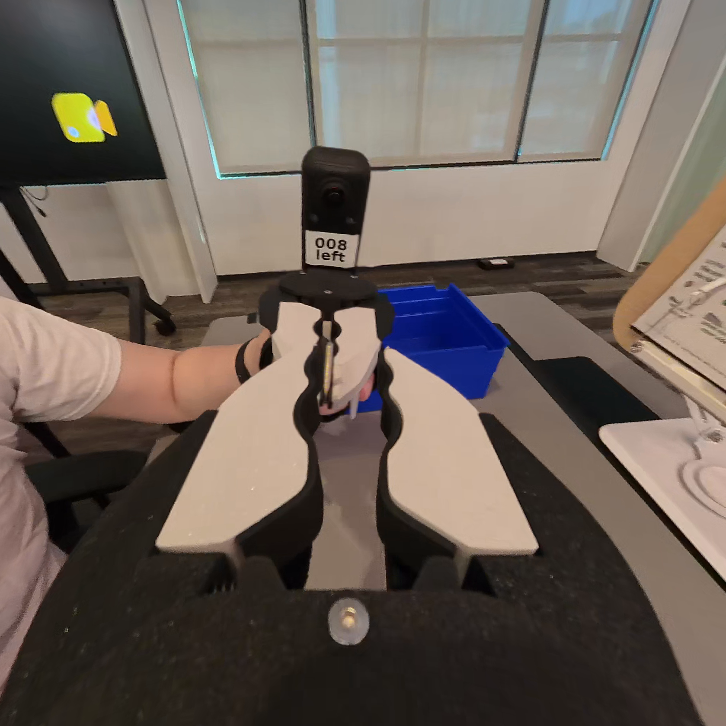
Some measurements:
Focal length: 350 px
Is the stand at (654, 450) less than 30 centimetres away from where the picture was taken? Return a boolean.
false
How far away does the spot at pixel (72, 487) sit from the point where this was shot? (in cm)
around 50.6 centimetres
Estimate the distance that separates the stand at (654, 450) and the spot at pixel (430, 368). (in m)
around 0.290 metres
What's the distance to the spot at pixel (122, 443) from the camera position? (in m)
around 1.429 metres
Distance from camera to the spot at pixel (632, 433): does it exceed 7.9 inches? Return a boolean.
true
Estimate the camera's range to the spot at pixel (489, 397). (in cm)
around 53.4 centimetres
